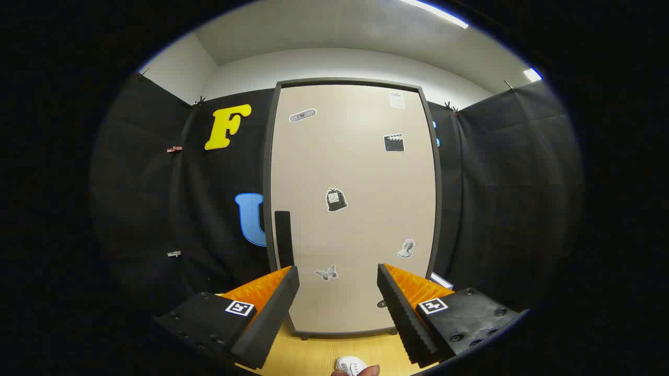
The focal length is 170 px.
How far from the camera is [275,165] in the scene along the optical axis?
32.8cm

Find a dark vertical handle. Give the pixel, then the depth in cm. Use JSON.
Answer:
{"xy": [284, 237], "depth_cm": 32.5}

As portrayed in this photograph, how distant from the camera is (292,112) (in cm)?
32.8

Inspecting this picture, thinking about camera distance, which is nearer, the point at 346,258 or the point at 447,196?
the point at 346,258

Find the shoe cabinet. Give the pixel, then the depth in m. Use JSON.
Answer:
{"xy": [353, 209], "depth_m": 0.331}

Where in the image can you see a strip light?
(441, 13)

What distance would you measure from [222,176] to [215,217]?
24.0cm

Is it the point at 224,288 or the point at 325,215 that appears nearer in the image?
the point at 325,215

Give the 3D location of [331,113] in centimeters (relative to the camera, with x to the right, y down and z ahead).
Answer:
(-1.7, -20.2, 32.9)

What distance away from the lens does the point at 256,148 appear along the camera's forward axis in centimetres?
72.8

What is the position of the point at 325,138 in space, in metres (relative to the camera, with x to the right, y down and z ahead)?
(-0.026, -0.132, 0.330)

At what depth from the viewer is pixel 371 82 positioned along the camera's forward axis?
1.038 feet

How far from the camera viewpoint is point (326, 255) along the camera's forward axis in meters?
0.329

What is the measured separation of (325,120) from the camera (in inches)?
12.96

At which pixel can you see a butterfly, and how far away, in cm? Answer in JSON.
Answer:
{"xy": [327, 274], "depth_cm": 32.9}

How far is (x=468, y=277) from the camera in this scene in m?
0.683

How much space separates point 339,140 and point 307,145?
0.217 feet

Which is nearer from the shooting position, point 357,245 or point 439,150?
point 357,245

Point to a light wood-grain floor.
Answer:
(319, 352)

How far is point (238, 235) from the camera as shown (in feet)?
2.327

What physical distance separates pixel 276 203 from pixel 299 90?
1.008ft

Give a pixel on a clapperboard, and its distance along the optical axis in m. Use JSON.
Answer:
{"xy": [394, 142], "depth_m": 0.331}

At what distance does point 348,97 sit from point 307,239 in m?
0.365
